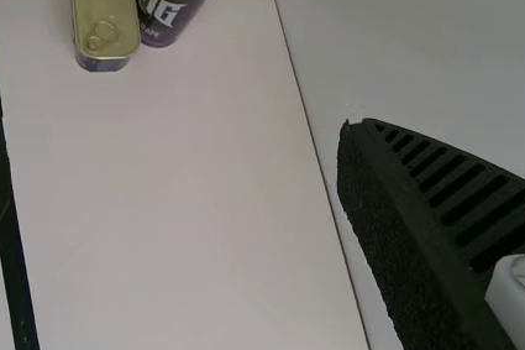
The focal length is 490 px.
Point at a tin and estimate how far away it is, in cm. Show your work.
Pixel: (106, 11)
Edges: (72, 15), (136, 10)
Span in the image = sqrt((136 - 72)^2 + (15 - 10)^2) = 64 px
Physical span: about 5.7 cm
Distance = focal length * physical span / span in the image = 490 * 5.7 / 64 = 43.6 cm
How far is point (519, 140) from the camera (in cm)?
32.3
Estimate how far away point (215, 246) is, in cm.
45.6
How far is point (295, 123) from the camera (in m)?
0.522
